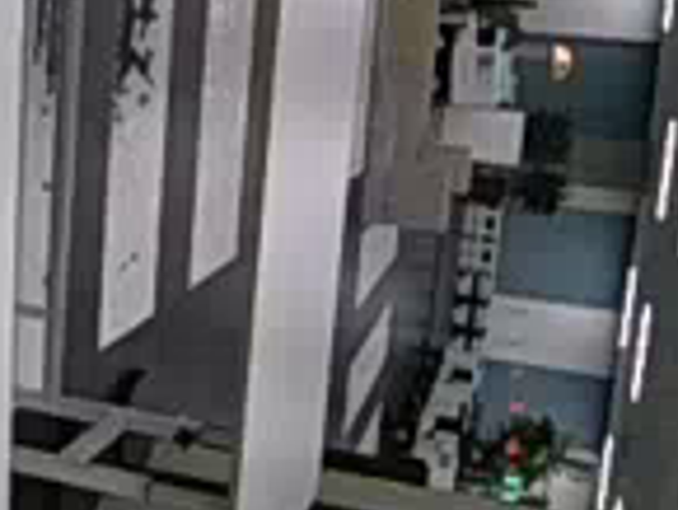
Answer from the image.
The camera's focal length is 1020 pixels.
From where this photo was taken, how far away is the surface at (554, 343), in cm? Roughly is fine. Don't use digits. one thousand one hundred ninety-three centimetres
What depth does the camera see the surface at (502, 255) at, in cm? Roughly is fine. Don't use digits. one thousand one hundred eighty-six centimetres
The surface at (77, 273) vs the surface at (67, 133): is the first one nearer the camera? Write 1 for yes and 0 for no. 0
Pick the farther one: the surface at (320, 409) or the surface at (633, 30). the surface at (633, 30)
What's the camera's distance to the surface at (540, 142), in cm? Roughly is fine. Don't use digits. one thousand one hundred fifty-four centimetres
